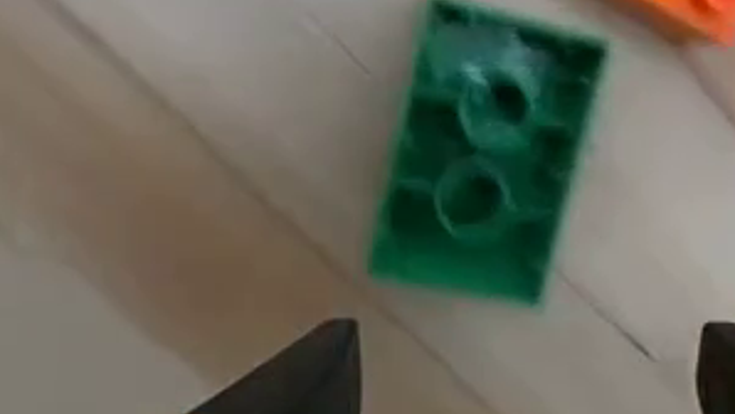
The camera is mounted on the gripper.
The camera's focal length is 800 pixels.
**Estimate how far from the lens the green brick at (x=489, y=149) is.**
Estimated at 5.3 inches.

**farther from camera: the spot at (x=33, y=397) than the spot at (x=504, y=97)? Answer yes or no.**
Yes.

**Need depth of the spot at (x=146, y=292) from the camera.**
Estimated at 6.3 inches.

**What distance is the spot at (x=213, y=324) from the camera at?**
Around 6.4 inches.

**The spot at (x=514, y=134) — depth?**
5.3 inches, roughly.

